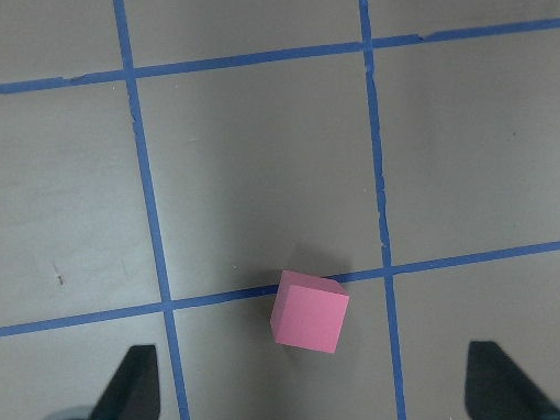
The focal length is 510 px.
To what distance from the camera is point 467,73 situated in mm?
537

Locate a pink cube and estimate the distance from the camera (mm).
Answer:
(310, 312), 483 mm

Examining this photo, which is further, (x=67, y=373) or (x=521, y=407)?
(x=67, y=373)

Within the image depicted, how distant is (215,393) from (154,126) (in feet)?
0.935

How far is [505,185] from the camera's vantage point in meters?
0.555

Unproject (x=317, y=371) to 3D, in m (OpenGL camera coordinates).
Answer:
(0.041, -0.175, -0.553)

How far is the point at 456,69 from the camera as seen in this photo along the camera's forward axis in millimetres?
535

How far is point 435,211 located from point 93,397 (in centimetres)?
41.0

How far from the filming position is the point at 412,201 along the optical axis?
54.5cm

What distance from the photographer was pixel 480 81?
1.770 ft

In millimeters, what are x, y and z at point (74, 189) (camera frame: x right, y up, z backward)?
(-203, 20, -504)

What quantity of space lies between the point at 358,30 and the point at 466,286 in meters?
0.294

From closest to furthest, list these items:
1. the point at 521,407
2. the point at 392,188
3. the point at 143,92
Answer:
the point at 521,407 → the point at 143,92 → the point at 392,188

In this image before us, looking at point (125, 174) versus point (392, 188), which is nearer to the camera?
point (125, 174)

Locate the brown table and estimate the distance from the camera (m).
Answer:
(244, 163), 0.520 m

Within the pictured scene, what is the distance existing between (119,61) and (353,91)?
0.231m

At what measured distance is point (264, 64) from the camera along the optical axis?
0.512 metres

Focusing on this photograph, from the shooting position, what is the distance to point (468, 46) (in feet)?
1.752

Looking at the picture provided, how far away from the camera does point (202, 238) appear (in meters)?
0.524
